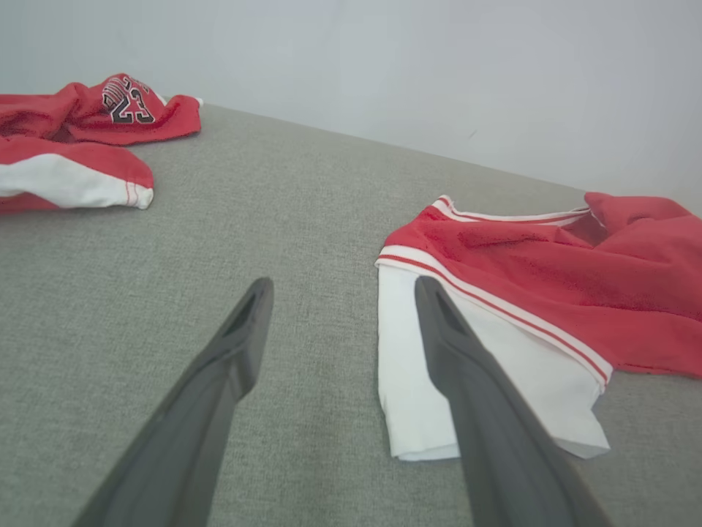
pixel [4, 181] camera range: 0.184 m
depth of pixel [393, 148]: 0.436 m
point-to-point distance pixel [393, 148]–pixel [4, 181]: 0.364 m
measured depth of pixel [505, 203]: 0.367 m
